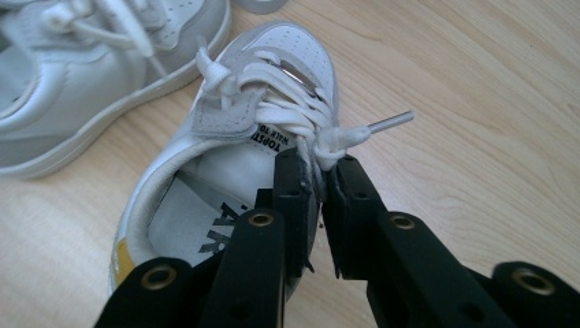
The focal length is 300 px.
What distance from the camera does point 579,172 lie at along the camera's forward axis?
0.744ft

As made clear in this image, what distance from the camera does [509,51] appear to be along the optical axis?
24.4cm

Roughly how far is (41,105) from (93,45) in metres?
0.03

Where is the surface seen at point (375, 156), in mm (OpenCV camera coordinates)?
(58, -5, 200)

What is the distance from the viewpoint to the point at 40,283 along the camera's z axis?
152 millimetres

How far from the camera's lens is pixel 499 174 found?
21.4 centimetres

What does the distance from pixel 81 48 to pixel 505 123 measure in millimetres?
274

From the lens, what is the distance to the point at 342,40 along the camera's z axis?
0.22m

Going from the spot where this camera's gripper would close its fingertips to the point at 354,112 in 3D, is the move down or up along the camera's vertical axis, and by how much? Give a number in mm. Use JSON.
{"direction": "up", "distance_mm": 42}

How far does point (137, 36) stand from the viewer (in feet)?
0.44

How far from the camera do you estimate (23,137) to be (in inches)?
5.04

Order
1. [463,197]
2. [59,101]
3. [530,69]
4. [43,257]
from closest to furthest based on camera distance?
[59,101] < [43,257] < [463,197] < [530,69]

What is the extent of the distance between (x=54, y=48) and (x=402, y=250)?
15.0cm

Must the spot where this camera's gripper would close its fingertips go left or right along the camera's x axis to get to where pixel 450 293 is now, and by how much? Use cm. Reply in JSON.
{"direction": "right", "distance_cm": 1.8}

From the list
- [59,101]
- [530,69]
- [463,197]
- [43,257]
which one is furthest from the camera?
[530,69]

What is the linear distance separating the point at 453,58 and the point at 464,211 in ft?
0.39

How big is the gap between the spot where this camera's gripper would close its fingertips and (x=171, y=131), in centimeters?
10.9

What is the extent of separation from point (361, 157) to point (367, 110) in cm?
3.5

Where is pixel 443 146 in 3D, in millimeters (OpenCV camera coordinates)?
(110, -12, 212)

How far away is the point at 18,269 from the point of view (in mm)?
152

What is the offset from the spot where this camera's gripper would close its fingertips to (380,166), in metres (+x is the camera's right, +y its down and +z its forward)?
(0.053, -0.005, 0.087)

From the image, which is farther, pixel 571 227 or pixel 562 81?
pixel 562 81

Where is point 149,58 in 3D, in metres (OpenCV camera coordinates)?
(-0.070, -0.053, 0.148)

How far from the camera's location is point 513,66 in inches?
9.49

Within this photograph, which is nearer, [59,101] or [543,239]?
[59,101]

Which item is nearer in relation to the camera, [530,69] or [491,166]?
[491,166]

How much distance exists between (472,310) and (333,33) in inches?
8.21
